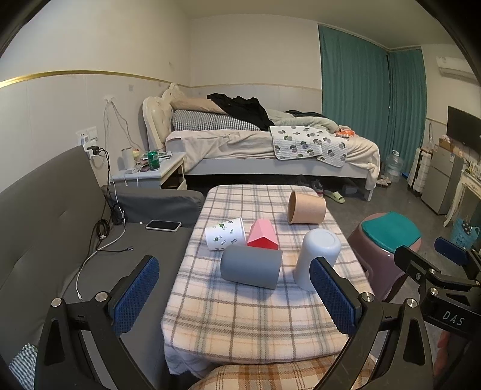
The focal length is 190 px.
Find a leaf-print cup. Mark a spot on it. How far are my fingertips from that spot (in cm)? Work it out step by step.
Where the fingertips would meet: at (233, 253), depth ≈ 13.1 cm
Leaf-print cup: at (226, 233), depth ≈ 37.3 cm
Ahead = object depth − fingertip depth = 37.3 − 13.1 = 24.2 cm
Right of the fingertips ≈ -1.5 cm
Down from the fingertips ≈ 2.3 cm
Straight-line distance = √(ahead² + right² + down²) = √(24.2² + (-1.5)² + 2.3²) = 24.4 cm
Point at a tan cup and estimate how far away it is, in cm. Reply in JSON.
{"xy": [304, 209], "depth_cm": 43.5}
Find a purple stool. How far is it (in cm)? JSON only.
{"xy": [383, 267], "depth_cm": 40.9}
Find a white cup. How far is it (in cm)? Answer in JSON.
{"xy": [319, 243], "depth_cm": 26.8}
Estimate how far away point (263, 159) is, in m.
1.421
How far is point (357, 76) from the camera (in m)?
2.043
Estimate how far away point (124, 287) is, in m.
0.071
